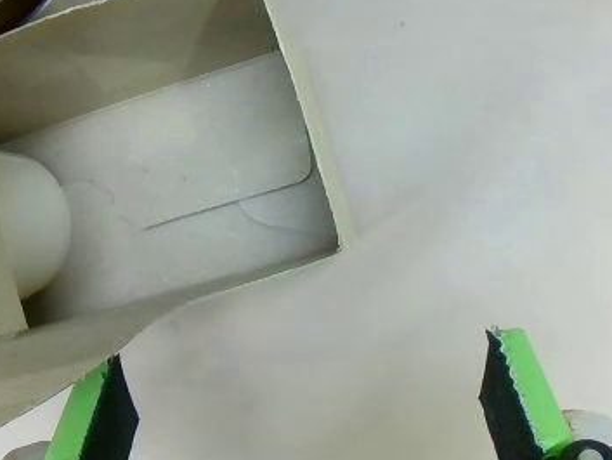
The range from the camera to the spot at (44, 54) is 18.7 centimeters.
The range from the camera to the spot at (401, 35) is 23.9 centimeters.
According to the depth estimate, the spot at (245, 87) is 24.7 centimeters from the camera.
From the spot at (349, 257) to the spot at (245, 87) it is 7.9 centimeters.
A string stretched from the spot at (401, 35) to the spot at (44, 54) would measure 13.6 centimeters.
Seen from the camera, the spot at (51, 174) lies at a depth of 25.6 centimeters.
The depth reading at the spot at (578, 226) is 22.9 centimeters.
